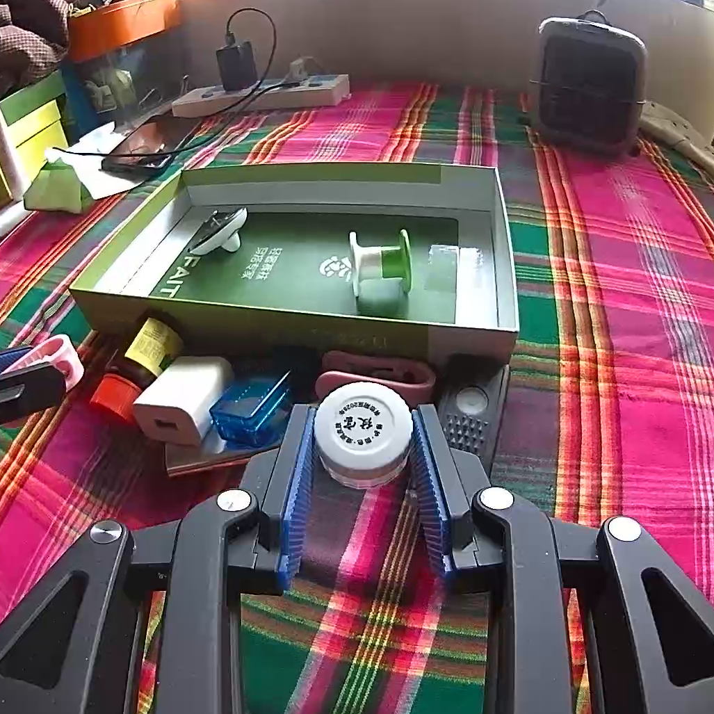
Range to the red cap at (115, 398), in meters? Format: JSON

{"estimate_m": 0.16}

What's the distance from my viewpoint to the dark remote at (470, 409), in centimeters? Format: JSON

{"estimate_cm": 15}

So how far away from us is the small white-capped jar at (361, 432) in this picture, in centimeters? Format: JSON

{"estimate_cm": 11}

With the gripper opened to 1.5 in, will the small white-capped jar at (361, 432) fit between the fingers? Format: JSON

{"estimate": true}

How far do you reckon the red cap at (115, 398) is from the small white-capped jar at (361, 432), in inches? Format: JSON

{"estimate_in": 5}

